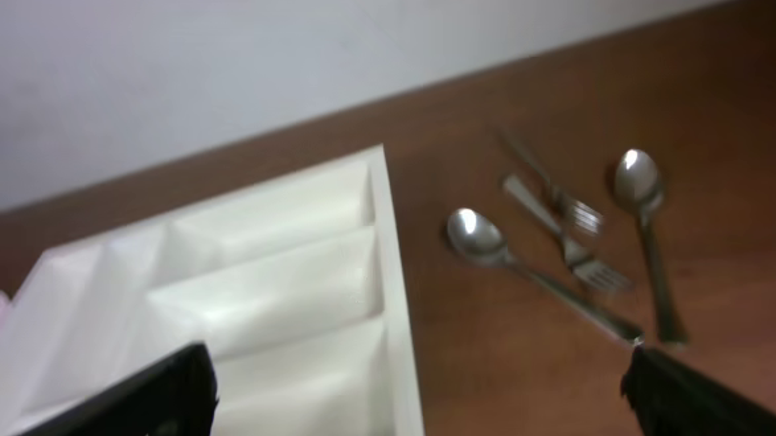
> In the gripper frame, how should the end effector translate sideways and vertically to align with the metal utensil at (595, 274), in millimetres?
147 mm right and 129 mm down
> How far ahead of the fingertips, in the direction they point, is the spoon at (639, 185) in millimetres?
302 mm
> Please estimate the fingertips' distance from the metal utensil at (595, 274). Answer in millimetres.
306 mm
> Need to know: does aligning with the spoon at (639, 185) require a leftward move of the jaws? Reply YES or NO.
NO
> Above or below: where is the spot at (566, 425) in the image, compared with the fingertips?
below
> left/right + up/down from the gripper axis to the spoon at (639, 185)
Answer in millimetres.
203 mm right and 75 mm down
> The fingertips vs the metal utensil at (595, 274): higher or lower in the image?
lower
